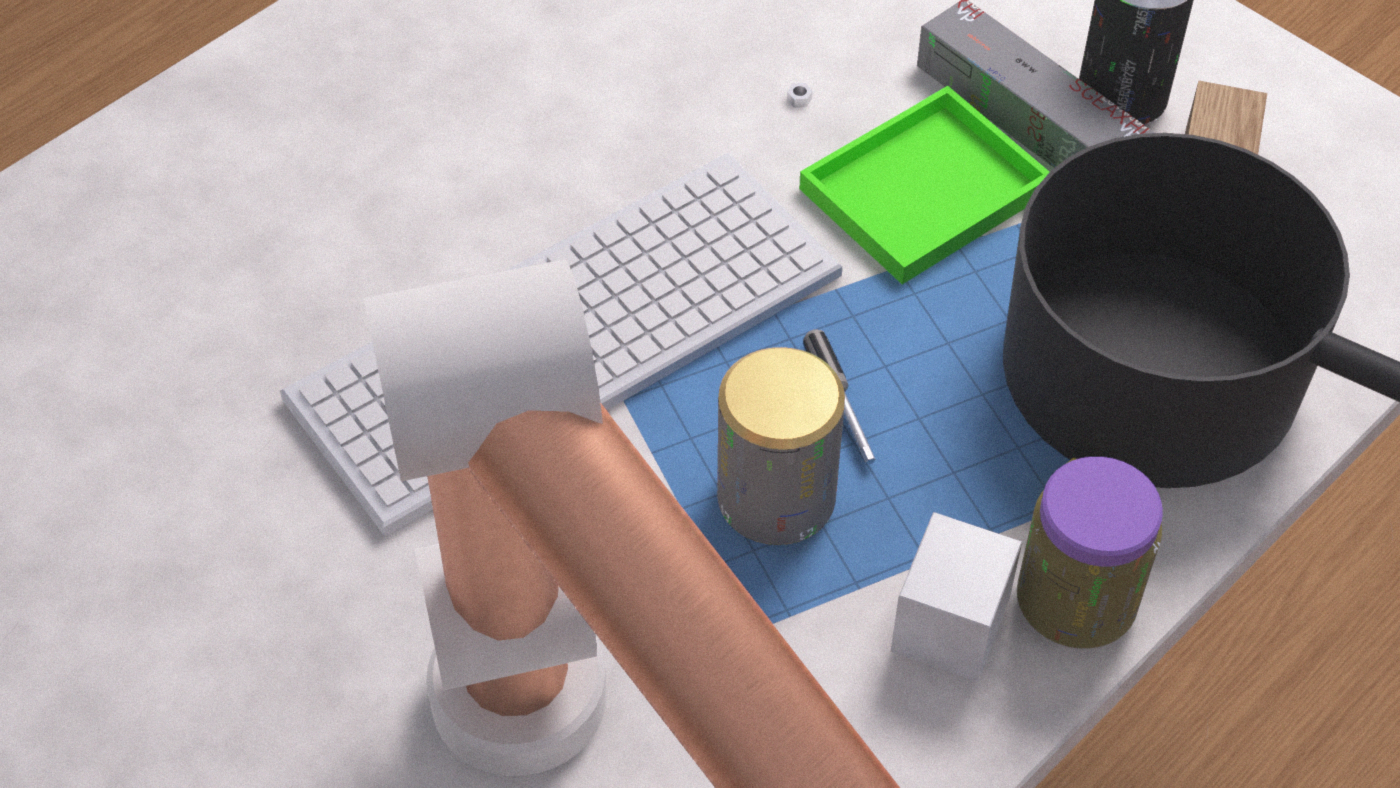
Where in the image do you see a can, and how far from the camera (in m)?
(779, 444), 1.194 m

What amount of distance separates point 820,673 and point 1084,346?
0.248 m

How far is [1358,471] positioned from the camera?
217.6 cm

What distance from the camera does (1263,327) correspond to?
54.27 inches

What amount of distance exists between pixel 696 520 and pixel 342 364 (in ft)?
0.838

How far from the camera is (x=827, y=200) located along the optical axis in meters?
1.433

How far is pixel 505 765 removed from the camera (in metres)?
1.173

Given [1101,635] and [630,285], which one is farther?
[630,285]

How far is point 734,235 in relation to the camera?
1412 millimetres

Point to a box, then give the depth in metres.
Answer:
(955, 596), 1.184 metres

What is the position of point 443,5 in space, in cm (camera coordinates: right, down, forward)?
(-19.4, -29.3, 157.1)

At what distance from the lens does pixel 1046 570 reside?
3.900 feet

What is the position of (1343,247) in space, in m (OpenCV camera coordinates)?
(0.394, -0.090, 1.274)

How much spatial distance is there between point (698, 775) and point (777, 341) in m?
0.320

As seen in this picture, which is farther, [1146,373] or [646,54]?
[646,54]

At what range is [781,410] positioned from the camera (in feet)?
3.956

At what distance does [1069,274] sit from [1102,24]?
178mm

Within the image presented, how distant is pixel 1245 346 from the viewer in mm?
1369

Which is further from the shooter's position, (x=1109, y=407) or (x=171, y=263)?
(x=171, y=263)
